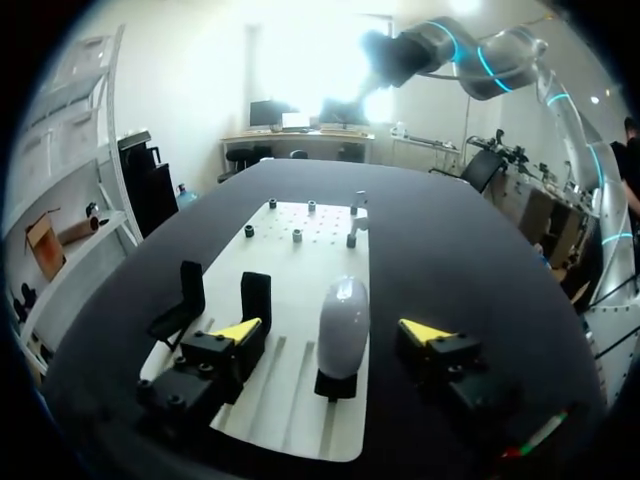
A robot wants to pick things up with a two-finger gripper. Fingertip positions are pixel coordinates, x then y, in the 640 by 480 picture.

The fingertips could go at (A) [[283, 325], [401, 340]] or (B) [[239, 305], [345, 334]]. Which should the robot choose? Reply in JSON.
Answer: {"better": "A", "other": "finger_hits_object"}

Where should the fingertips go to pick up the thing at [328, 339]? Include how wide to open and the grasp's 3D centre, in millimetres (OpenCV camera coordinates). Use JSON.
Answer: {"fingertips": [[298, 343], [383, 350]], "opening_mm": 46, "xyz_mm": [6, 55, 101]}

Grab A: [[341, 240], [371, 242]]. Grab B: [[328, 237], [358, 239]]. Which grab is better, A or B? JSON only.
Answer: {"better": "A", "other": "finger_hits_object"}

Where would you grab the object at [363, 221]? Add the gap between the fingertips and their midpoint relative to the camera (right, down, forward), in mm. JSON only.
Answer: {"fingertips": [[326, 239], [385, 241]], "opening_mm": 66, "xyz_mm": [29, -4, 225]}

